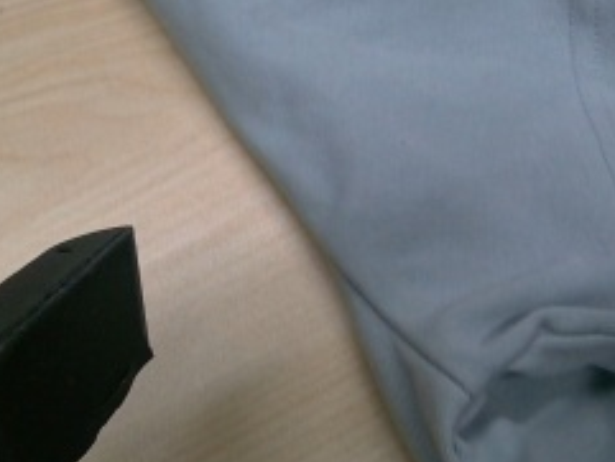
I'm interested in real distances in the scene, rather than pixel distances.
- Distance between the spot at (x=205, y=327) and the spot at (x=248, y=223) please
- 2.6 centimetres.
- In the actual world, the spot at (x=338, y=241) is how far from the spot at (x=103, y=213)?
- 6.0 centimetres.
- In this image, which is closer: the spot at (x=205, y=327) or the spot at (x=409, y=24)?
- The spot at (x=205, y=327).
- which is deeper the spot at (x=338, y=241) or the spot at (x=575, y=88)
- The spot at (x=575, y=88).
